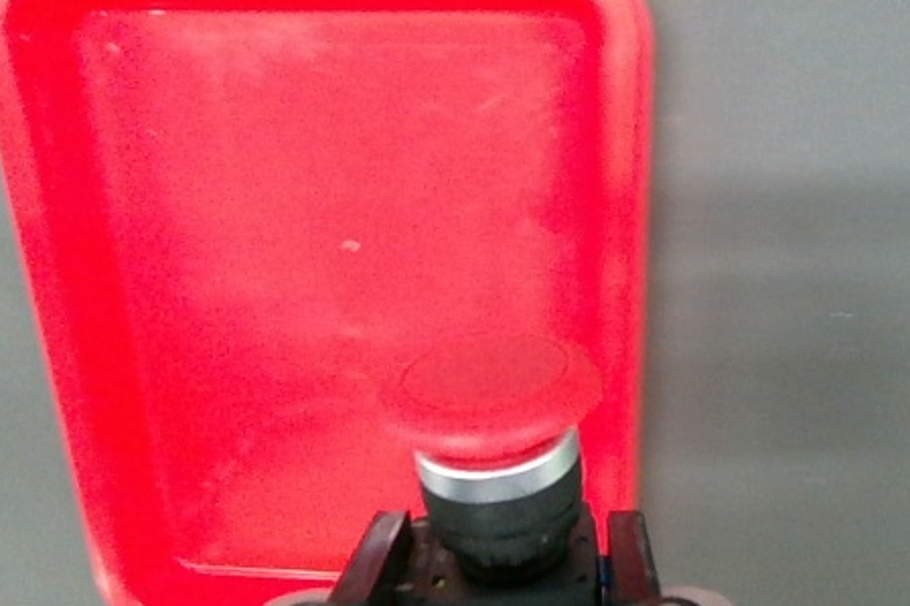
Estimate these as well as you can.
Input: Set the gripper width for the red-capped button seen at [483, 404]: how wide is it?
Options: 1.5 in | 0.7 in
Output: 1.5 in
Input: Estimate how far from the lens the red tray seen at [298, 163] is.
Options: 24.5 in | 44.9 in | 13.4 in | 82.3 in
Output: 13.4 in
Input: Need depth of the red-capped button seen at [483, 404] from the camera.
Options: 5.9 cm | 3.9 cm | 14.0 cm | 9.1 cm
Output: 14.0 cm
